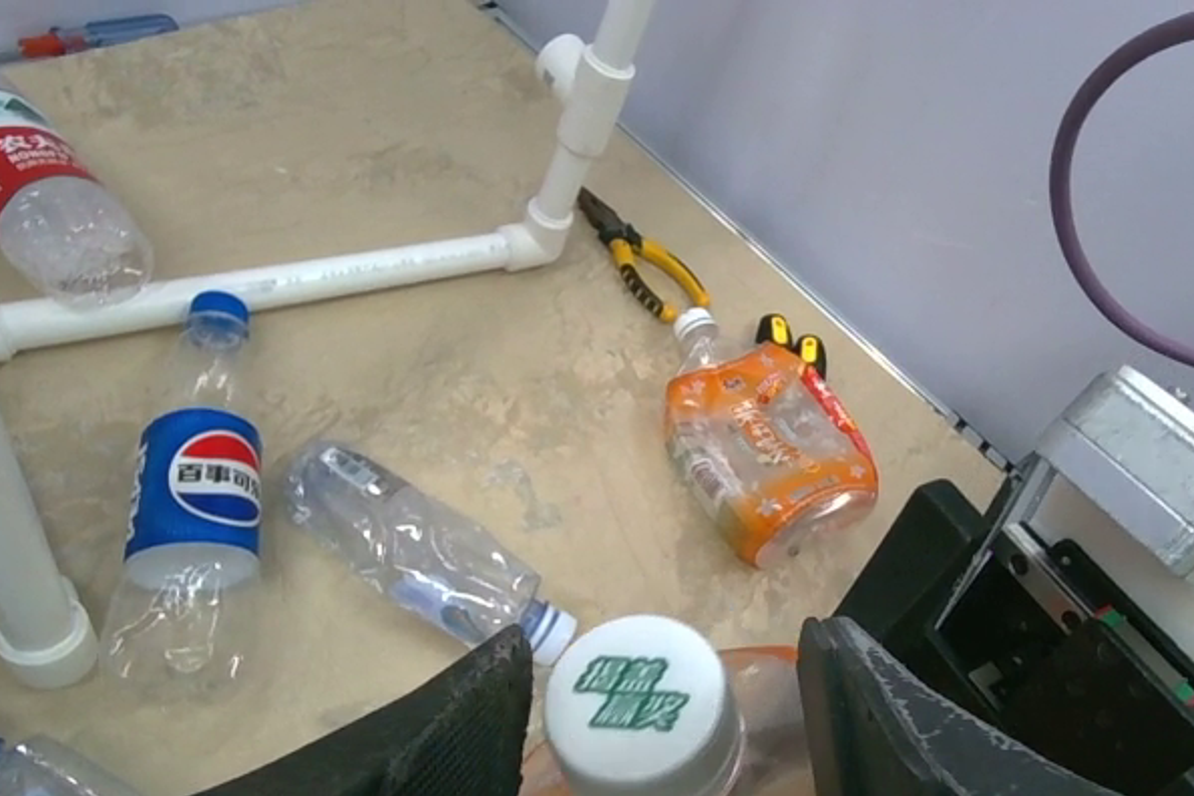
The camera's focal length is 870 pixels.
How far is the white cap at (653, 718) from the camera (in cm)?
12.2
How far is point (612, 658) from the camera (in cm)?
12.9
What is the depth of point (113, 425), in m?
0.47
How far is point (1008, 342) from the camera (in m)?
0.76
